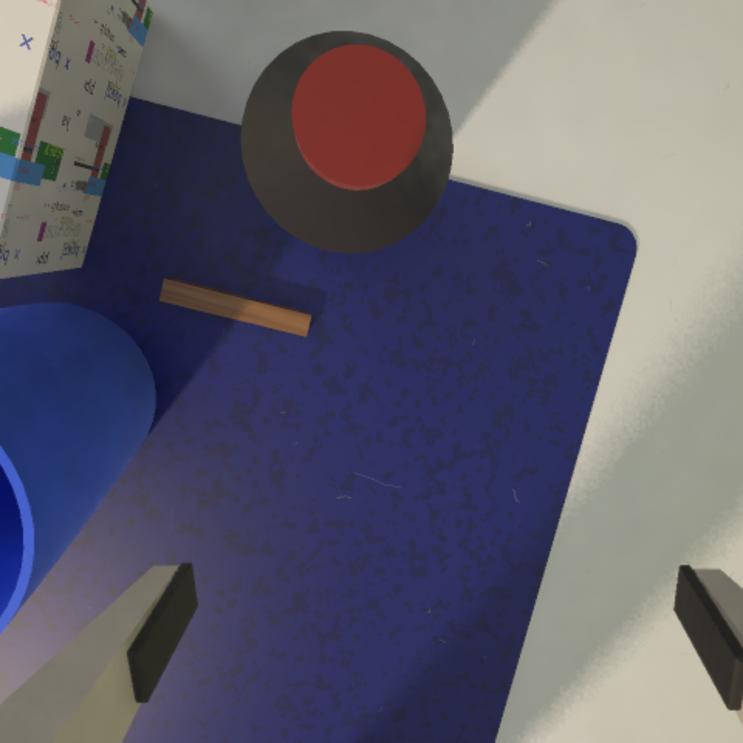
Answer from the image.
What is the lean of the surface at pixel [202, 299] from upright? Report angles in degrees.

90

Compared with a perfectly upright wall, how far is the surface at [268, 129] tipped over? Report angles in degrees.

30

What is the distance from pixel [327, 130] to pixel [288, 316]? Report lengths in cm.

16

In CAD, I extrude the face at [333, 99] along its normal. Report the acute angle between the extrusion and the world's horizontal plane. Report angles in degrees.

90

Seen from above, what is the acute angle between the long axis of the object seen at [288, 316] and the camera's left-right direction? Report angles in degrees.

15

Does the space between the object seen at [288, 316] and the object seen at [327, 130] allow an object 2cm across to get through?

Yep.

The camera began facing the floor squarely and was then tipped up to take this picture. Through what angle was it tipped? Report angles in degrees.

13

